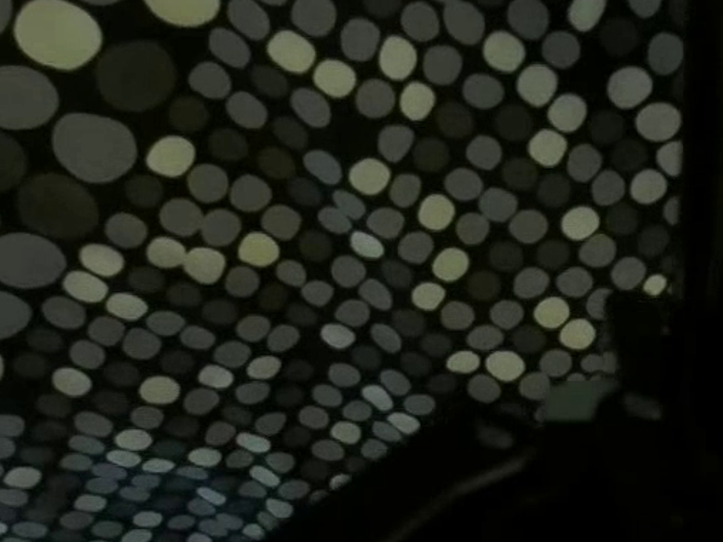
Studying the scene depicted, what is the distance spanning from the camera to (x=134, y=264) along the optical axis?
34.2cm

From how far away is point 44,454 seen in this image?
39.5cm

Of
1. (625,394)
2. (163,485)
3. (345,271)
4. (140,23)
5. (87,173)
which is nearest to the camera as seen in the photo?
(625,394)

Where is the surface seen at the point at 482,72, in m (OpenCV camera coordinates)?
(0.036, -0.059, 0.308)

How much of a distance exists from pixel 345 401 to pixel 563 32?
0.537 feet

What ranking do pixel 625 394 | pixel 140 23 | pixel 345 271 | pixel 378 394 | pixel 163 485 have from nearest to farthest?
pixel 625 394, pixel 140 23, pixel 345 271, pixel 378 394, pixel 163 485

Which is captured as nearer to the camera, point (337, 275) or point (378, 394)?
point (337, 275)

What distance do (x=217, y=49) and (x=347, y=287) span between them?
0.09m

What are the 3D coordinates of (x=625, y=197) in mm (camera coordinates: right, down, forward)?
(87, -24, 335)

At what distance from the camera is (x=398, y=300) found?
354 millimetres

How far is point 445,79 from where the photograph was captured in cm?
30.9

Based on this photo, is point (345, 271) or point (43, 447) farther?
point (43, 447)

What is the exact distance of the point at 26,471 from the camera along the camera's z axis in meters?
0.40

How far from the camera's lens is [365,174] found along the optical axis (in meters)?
0.33

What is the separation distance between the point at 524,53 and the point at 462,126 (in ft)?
0.10

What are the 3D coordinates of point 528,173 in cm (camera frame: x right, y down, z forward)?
(5.3, -3.1, 32.5)

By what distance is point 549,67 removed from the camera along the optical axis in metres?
0.31

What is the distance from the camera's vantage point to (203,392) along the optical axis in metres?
0.38

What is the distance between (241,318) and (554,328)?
0.352 ft

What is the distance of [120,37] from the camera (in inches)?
11.75

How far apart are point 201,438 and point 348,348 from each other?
7.0 centimetres

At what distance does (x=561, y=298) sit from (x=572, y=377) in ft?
0.12

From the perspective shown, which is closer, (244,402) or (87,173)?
(87,173)
